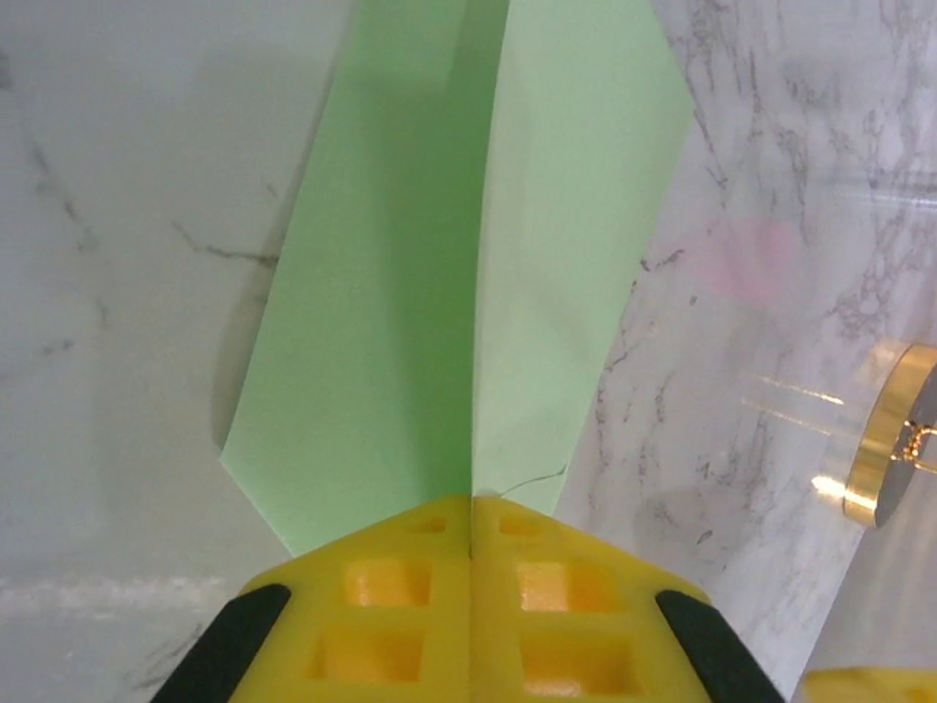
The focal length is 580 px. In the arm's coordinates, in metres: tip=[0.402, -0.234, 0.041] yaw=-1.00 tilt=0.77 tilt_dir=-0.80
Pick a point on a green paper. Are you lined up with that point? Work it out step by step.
Green paper: at (349, 432)
Spot straight below the gripper: (381, 463)
Error right in the picture ≈ -0.006 m
Error up in the picture ≈ 0.009 m
Picture right, in the arm's axes = (cos(yaw), sin(yaw)) = (cos(-1.00), sin(-1.00)) = (0.540, -0.841)
Picture up, in the arm's axes = (-sin(yaw), cos(yaw)) = (0.841, 0.540)
Move = error right * picture right + error up * picture up = -0.006 * (0.540, -0.841) + 0.009 * (0.841, 0.540) = (0.004, 0.010) m
Goal = tip + move = (0.402, -0.234) + (0.004, 0.010) = (0.406, -0.224) m
Distance to move = sqrt(0.004^2 + 0.010^2) = 0.011 m
Lined up (within 0.02 m)? 0.011 < 0.02, so yes
